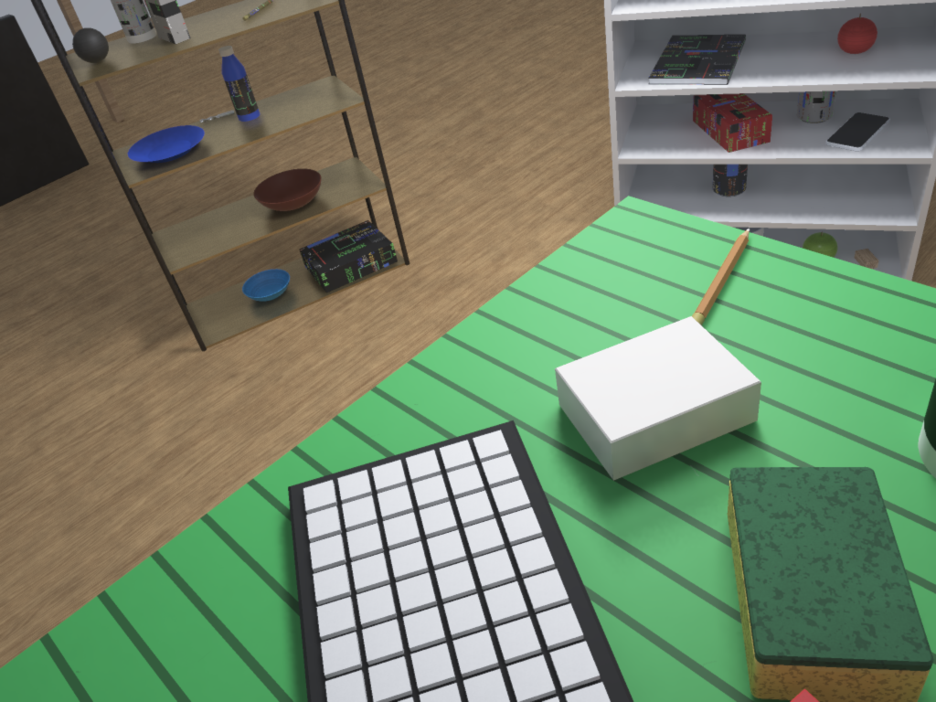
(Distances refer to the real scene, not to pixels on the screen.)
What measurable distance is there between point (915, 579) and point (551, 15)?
3446 mm

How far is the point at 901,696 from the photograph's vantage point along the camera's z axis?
31.0 centimetres

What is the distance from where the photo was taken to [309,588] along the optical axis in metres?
0.386

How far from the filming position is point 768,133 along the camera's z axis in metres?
1.670

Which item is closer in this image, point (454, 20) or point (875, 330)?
point (875, 330)

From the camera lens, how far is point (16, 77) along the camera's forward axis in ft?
8.963

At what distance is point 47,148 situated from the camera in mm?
2882

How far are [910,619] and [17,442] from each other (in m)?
1.938

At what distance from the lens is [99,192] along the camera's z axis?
280.5 cm

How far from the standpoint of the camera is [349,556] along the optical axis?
1.303 ft

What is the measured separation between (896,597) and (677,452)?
13.4cm

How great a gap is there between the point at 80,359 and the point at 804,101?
5.941ft

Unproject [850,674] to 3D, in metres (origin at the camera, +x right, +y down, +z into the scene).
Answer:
(0.145, 0.122, 0.304)

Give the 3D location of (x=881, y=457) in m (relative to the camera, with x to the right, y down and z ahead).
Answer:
(0.209, 0.054, 0.408)

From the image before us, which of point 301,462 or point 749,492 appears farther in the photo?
point 301,462

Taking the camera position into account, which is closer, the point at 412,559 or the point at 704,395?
the point at 412,559

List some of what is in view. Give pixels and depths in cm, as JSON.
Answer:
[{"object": "box", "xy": [656, 396], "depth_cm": 42.4}]

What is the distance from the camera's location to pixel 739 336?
49.4 centimetres
